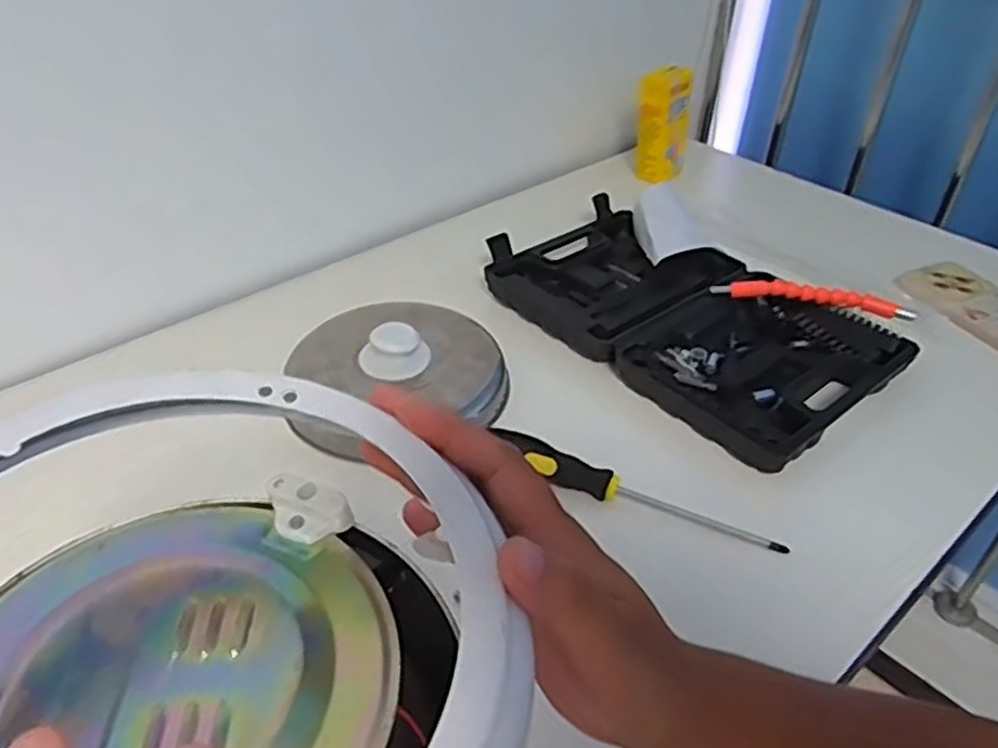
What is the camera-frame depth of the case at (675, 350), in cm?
69.1
